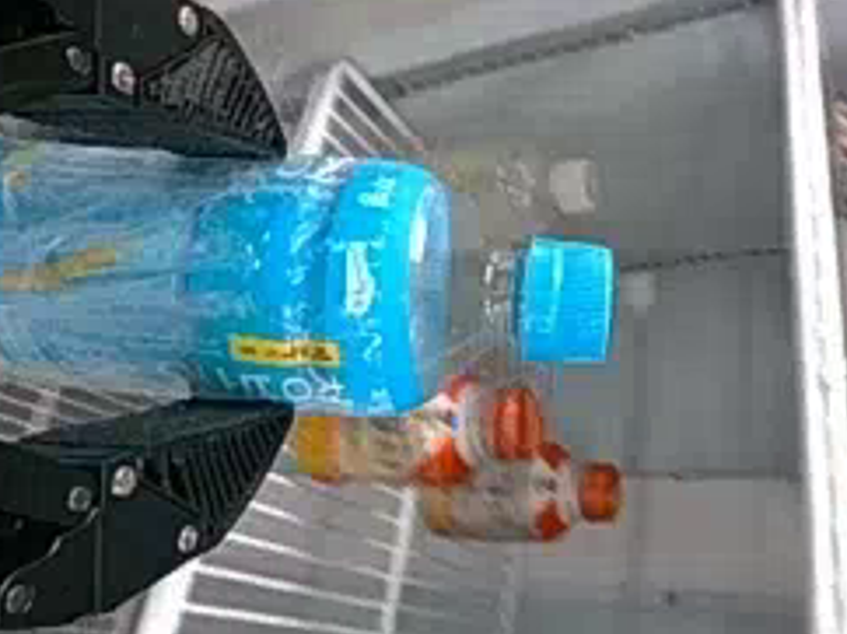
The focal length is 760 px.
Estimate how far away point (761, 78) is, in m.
0.471
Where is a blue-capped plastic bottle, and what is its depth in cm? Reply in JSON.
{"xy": [302, 285], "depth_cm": 17.6}
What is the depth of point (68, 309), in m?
0.180
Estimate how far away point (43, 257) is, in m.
0.179
